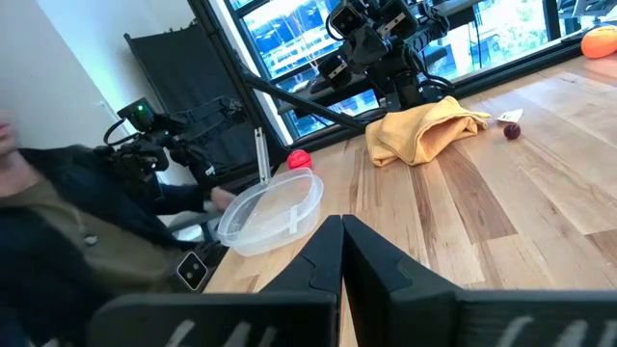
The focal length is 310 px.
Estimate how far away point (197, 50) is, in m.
3.181
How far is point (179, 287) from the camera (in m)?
0.429
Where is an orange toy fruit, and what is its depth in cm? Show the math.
Position in the image: (599, 44)
Endpoints: (599, 27), (599, 57)
Size in the image = 57 - 27 = 30 px
Actual size ≈ 5.3 cm
Distance from the camera = focal length · actual size / size in the image = 310 · 5.3 / 30 = 54.8 cm
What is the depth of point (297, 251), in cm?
44.2
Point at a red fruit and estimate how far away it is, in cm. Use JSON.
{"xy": [513, 129], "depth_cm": 46.3}
